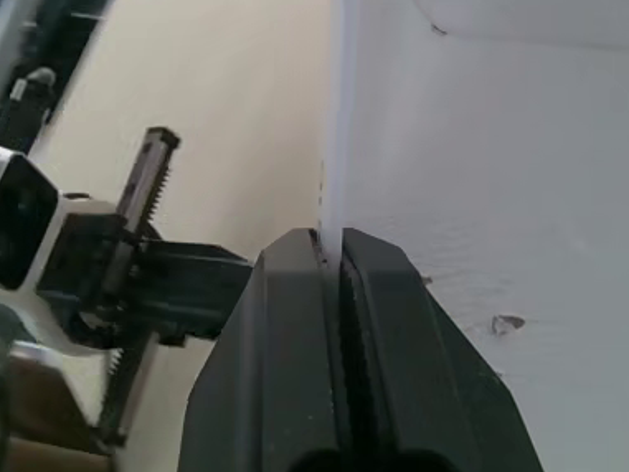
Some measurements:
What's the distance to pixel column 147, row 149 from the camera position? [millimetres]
Around 262 mm.
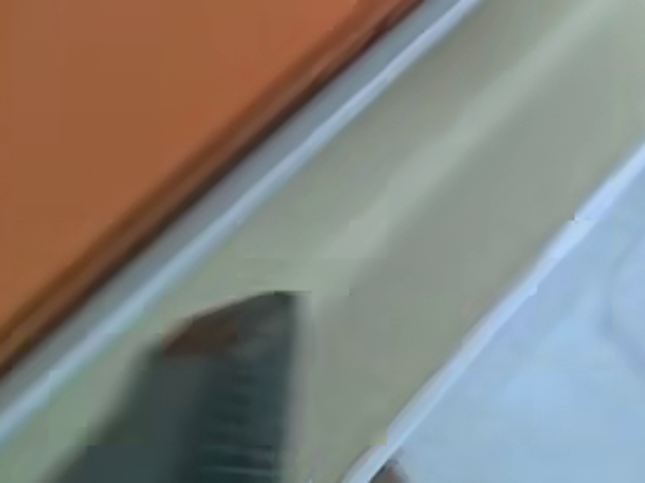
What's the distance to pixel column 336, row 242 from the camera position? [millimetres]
Around 160 mm.
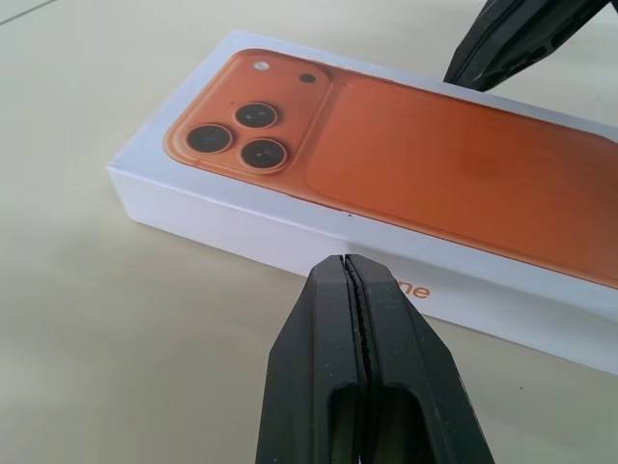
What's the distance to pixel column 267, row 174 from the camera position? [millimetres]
Around 116 mm.
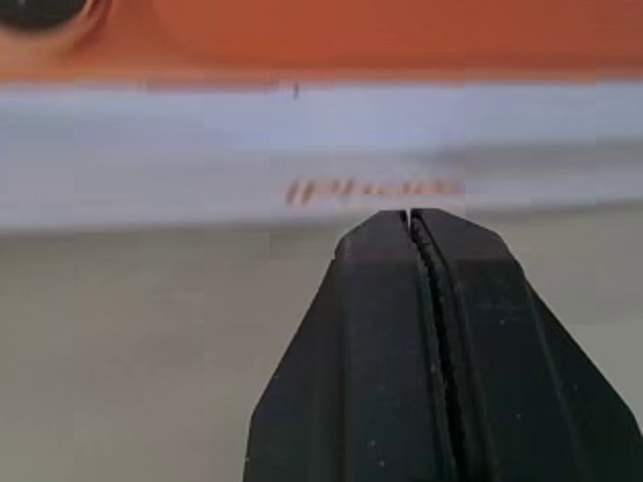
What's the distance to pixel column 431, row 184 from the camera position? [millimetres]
Around 111 mm.
